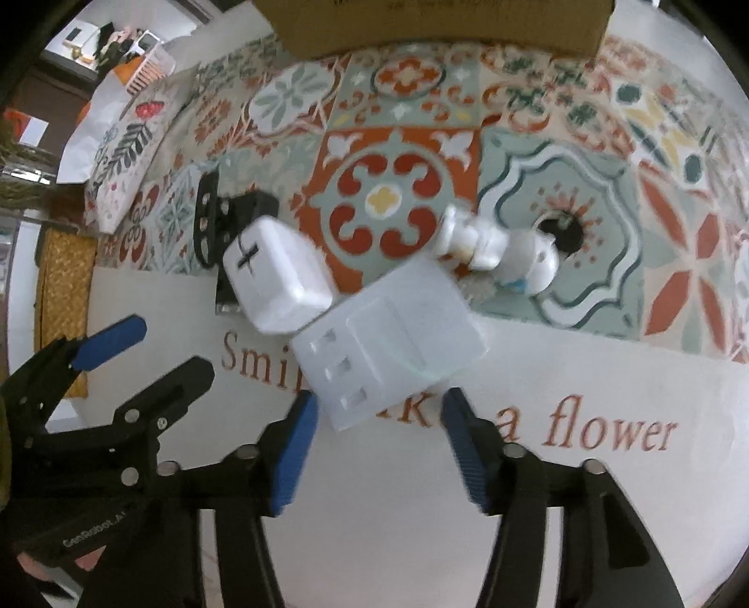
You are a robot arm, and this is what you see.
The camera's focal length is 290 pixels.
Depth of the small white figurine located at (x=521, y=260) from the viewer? 94 millimetres
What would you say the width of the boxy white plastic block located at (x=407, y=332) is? 47 millimetres
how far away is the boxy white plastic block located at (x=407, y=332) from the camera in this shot 113 millimetres
